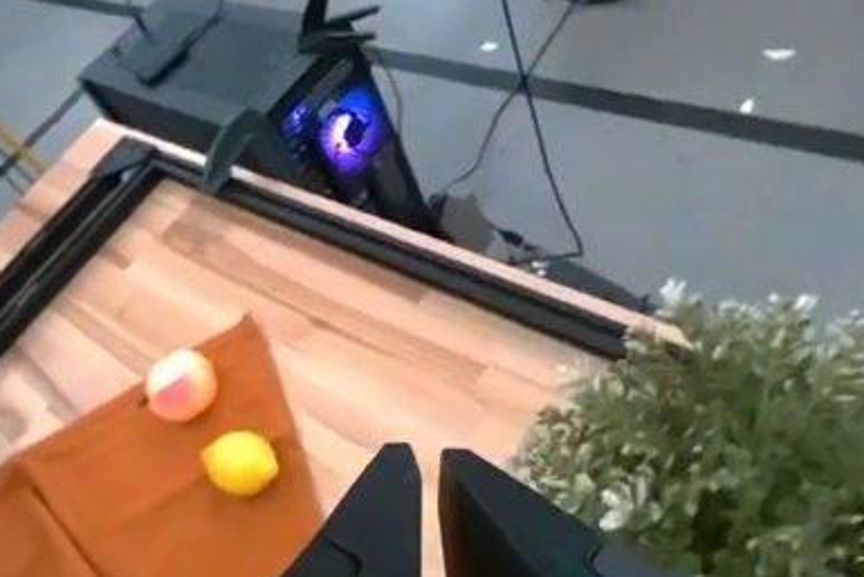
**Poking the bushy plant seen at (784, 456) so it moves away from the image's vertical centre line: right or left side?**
Left

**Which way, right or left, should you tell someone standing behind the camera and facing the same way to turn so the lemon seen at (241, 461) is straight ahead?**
Left

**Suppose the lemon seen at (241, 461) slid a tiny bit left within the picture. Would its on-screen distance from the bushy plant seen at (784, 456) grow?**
Yes

